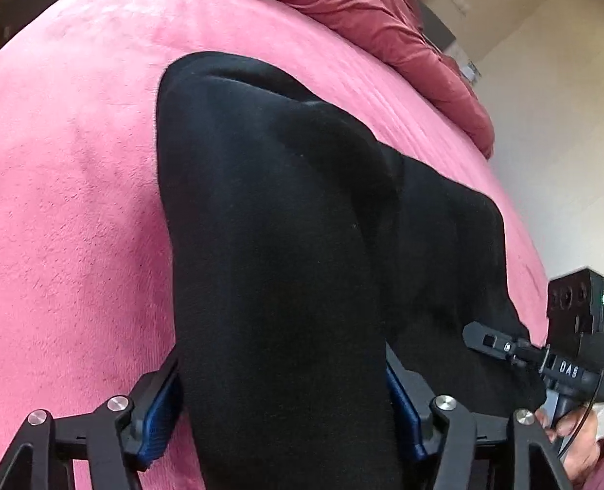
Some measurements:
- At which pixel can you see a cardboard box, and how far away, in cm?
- This photo doesn't show any cardboard box.
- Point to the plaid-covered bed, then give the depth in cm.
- I can't tell, because I don't see any plaid-covered bed.
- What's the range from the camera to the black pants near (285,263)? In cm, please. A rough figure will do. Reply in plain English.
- Looks like 8cm.
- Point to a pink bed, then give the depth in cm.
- (42,225), 10cm
